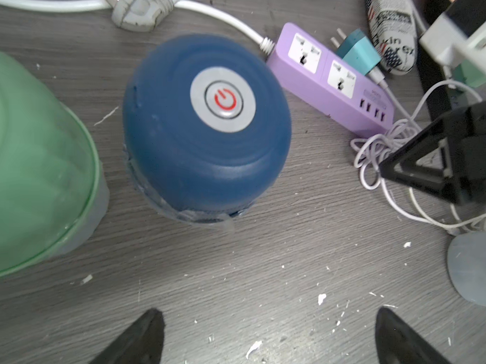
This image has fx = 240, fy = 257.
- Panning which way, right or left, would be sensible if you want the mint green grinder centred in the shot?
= left
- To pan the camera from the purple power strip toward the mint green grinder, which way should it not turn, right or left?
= right
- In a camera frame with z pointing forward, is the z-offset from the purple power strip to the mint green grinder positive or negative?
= negative
